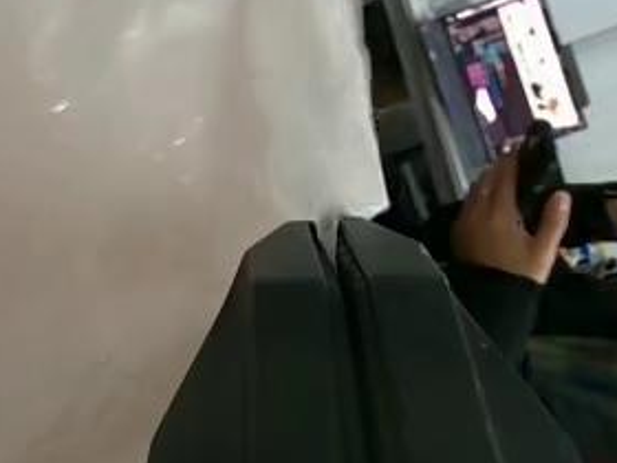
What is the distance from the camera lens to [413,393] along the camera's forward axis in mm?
67

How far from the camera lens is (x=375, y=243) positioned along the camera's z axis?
8.8 centimetres

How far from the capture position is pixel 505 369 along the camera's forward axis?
73 mm

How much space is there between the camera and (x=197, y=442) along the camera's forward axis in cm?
6.6

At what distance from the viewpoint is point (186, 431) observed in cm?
6.7

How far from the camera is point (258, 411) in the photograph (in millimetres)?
66
